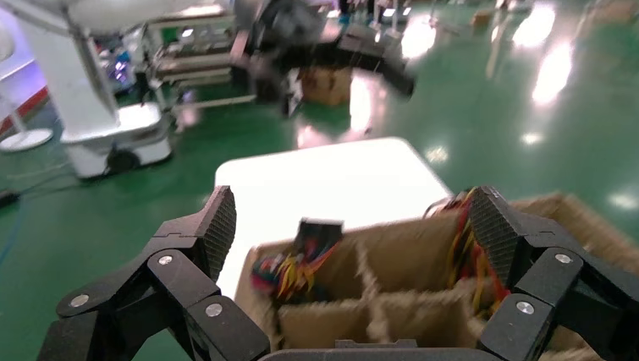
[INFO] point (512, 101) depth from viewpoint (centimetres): 314
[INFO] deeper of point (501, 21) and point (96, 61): point (501, 21)
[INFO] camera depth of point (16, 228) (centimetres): 212
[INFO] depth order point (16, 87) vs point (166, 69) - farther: point (16, 87)
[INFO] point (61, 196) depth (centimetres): 236
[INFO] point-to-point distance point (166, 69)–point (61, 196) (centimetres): 133
